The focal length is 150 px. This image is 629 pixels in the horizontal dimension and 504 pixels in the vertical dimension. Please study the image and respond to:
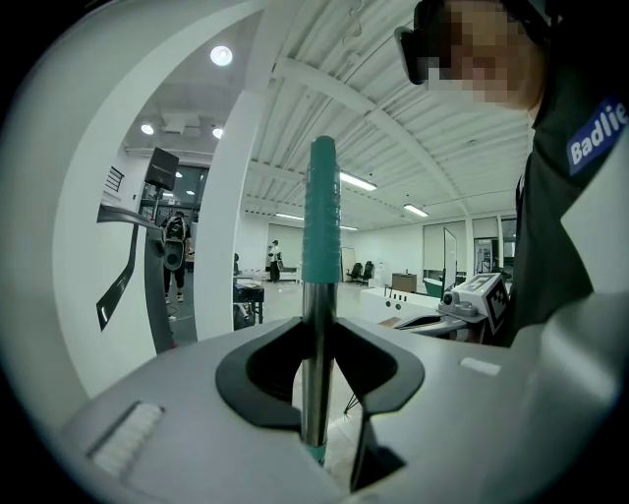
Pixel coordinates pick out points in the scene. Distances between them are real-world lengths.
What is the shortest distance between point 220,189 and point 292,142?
1.663 metres

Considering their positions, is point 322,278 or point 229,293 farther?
point 229,293

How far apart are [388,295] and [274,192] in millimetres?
3740

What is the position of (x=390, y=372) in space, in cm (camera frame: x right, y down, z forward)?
(3.4, 5.8, 5.3)

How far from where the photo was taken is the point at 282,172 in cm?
269.0

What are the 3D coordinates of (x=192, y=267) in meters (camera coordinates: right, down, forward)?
(-4.322, 0.658, 4.255)

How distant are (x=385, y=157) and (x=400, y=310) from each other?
2.572 m

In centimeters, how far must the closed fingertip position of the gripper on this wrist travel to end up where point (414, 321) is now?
18.3

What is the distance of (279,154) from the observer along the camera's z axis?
7.321 feet

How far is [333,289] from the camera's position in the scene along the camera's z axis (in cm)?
9.0

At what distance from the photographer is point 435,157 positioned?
1.788 meters

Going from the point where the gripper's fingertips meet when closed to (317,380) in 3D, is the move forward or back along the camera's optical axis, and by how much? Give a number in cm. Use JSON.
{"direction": "back", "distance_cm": 2.3}

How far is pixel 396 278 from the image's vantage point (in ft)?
16.549

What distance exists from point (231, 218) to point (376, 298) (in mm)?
2717

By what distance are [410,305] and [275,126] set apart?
10.836 feet

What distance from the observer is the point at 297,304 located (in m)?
3.501

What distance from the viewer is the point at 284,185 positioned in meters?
3.448

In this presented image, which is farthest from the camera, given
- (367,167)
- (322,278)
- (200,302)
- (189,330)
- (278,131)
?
(367,167)

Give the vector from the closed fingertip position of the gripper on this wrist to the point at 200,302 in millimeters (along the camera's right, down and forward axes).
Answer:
(-742, 292, 663)

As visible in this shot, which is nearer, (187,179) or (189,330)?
(189,330)

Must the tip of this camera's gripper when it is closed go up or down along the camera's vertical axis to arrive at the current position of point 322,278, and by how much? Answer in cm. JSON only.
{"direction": "up", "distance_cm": 3.5}

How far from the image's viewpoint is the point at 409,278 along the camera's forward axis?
4640 mm

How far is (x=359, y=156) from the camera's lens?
2181 millimetres

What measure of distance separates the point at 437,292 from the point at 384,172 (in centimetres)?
368.4

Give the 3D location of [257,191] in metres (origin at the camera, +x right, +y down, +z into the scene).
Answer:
(-1.629, -1.586, 3.827)

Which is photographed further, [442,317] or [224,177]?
[224,177]

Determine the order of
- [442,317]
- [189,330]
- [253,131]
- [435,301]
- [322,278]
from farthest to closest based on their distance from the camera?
1. [435,301]
2. [189,330]
3. [253,131]
4. [442,317]
5. [322,278]
